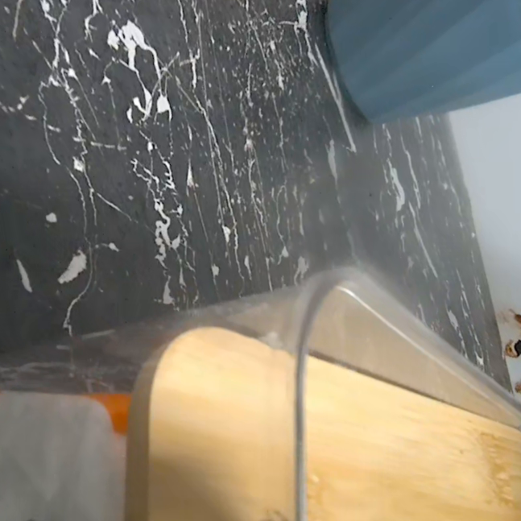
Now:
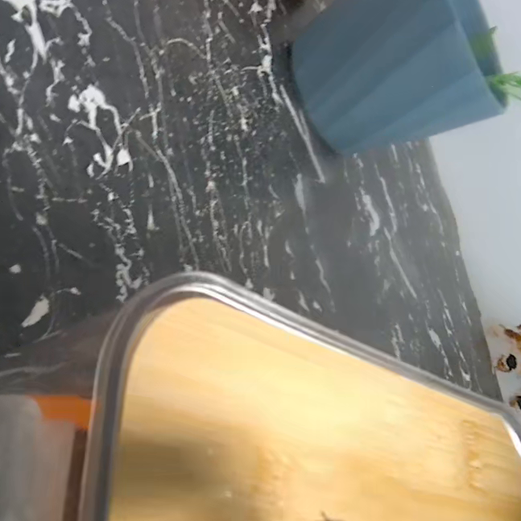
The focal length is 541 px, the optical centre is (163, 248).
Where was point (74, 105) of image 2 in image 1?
[113, 41]
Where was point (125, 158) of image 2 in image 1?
[164, 105]
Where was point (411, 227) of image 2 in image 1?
[433, 205]
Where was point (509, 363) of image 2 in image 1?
[517, 349]
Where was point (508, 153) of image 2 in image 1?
out of view
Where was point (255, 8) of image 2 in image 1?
out of view
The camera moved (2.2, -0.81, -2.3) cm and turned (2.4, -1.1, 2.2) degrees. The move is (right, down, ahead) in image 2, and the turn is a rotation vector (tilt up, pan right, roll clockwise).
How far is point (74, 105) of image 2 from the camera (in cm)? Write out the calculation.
Same point in image 1: (113, 41)
Lens distortion: small, but non-square pixels can throw off triangulation
Depth by eye ≈ 25.1 cm
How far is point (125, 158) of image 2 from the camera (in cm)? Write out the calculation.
Same point in image 1: (164, 105)
Lens distortion: small, but non-square pixels can throw off triangulation
Depth by eye ≈ 26.7 cm
